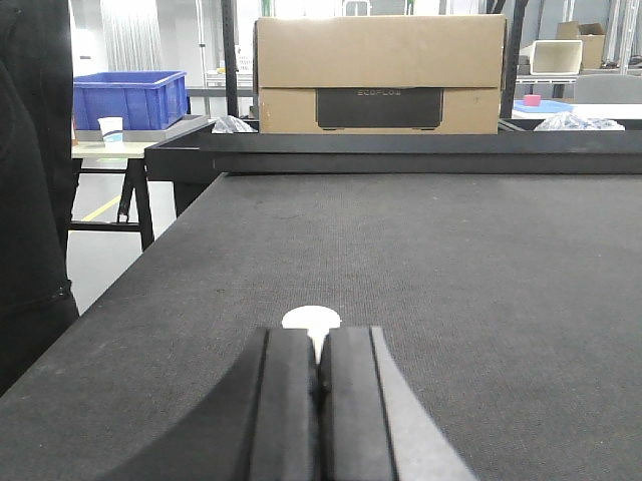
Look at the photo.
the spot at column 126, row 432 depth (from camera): 30.2 cm.
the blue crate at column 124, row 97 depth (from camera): 160.7 cm.
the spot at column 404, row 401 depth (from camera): 8.4 cm.
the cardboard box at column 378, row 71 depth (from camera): 97.5 cm.
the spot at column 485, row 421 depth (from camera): 31.5 cm.
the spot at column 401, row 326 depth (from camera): 42.8 cm.
